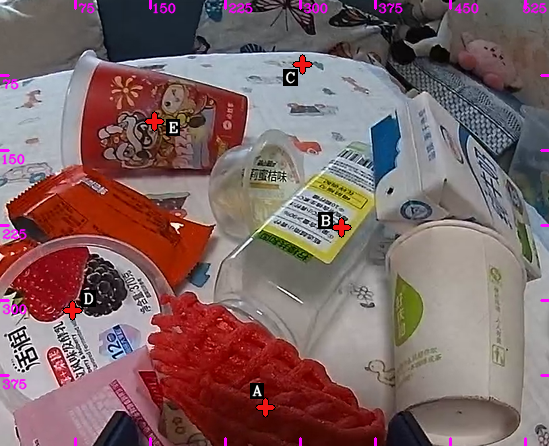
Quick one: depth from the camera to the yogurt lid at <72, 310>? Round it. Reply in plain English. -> The yogurt lid at <72, 310> has a depth from the camera of 6 inches.
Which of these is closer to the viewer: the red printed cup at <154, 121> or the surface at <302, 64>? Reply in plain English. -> For the red printed cup at <154, 121> versus the surface at <302, 64>, closer to the camera is the red printed cup at <154, 121>.
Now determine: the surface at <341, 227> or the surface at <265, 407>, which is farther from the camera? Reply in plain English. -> Looking at the surface at <341, 227> and the surface at <265, 407>, the one further back is the surface at <341, 227>.
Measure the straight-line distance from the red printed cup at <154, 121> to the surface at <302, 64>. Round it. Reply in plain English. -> Taking depth into account, the red printed cup at <154, 121> and the surface at <302, 64> are 13 inches apart.
